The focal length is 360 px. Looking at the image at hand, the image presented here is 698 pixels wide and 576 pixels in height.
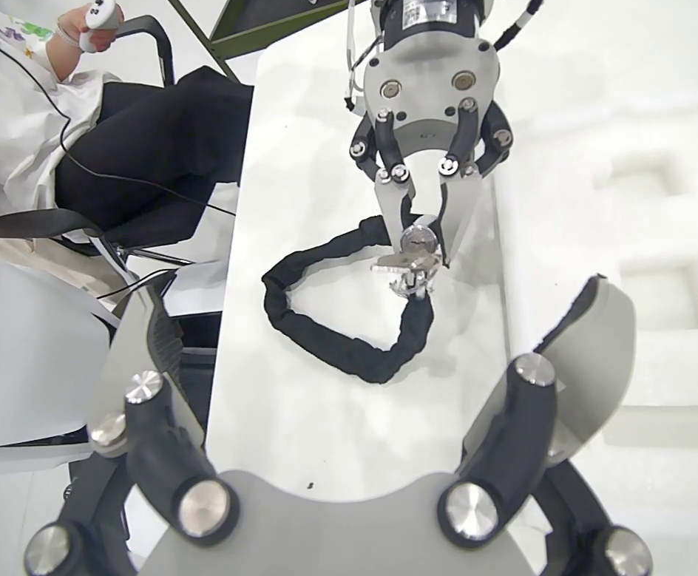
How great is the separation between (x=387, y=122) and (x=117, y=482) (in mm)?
187

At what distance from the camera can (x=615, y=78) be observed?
12.04 inches

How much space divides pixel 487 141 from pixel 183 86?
1.900 ft

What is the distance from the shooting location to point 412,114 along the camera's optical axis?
0.615 feet

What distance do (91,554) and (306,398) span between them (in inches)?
11.19

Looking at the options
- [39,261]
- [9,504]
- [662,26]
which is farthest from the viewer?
[9,504]

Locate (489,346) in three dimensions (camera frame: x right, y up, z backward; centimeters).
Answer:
(11.4, -5.0, -29.2)

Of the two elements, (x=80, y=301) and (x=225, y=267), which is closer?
(x=80, y=301)

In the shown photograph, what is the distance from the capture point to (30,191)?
66.4 centimetres

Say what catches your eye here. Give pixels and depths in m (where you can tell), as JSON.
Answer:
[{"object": "key", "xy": [402, 267], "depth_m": 0.178}, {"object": "chain", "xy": [336, 341]}]

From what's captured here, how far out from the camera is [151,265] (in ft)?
2.988

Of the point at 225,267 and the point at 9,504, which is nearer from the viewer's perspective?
the point at 225,267

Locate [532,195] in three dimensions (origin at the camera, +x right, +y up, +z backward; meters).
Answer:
(0.146, 0.073, -0.275)

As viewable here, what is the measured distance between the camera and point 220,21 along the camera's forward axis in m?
0.922

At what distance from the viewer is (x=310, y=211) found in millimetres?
415

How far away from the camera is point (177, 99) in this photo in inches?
22.32

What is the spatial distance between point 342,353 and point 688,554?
0.276 meters

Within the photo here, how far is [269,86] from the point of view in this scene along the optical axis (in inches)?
20.57
